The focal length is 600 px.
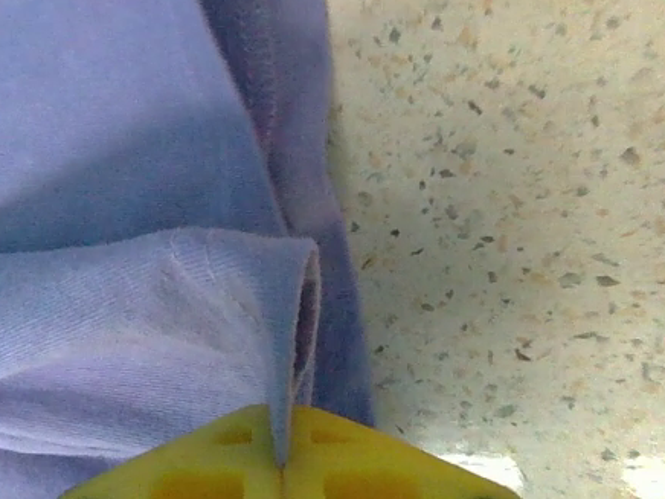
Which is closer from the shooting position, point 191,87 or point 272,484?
point 272,484

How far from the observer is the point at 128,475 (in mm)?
69

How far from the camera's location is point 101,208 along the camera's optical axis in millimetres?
153

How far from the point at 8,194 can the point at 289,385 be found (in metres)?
0.12

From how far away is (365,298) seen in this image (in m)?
0.14

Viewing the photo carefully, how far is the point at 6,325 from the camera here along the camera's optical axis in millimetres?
144

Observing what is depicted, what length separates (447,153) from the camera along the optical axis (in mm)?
126

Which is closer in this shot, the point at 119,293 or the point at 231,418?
the point at 231,418

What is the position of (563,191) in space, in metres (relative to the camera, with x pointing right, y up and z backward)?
(0.045, 0.012, -0.122)

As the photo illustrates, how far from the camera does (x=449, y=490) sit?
0.223 feet

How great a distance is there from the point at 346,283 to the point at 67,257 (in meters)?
0.07

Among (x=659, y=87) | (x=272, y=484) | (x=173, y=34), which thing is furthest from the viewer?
(x=173, y=34)

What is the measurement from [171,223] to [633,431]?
111 millimetres

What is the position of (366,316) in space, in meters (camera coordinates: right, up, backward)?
(0.007, -0.015, -0.136)

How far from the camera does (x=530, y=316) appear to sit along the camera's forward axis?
12.8 cm

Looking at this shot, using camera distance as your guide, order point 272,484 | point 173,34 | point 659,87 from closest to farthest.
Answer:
point 272,484, point 659,87, point 173,34

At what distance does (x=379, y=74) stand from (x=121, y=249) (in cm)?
7.1

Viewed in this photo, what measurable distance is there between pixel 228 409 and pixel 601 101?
105mm

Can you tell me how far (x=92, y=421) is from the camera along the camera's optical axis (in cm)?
15.3

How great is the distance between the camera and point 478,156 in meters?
0.12

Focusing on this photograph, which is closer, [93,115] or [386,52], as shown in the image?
[386,52]

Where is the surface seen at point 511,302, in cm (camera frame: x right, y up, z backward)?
(3.7, -1.1, -12.8)

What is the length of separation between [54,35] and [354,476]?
0.442ft
